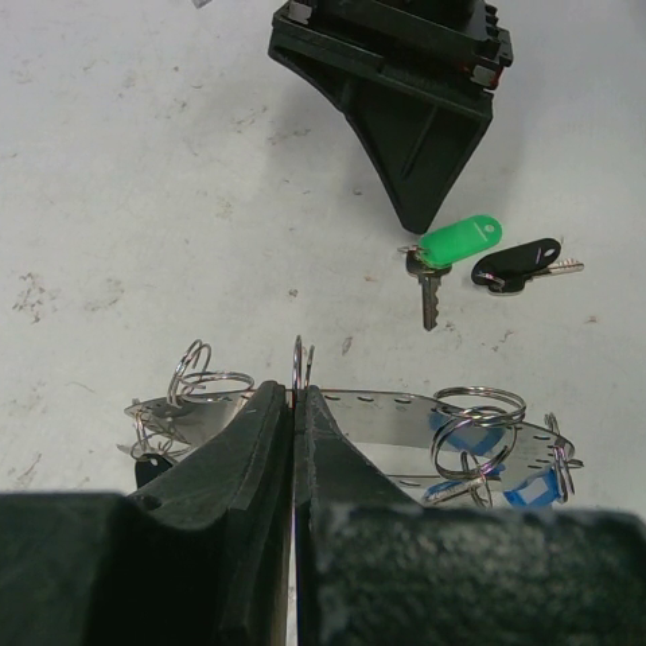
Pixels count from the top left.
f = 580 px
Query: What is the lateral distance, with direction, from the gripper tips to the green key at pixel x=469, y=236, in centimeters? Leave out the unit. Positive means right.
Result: 9.0
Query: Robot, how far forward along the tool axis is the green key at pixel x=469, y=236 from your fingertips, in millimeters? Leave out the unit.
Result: 165
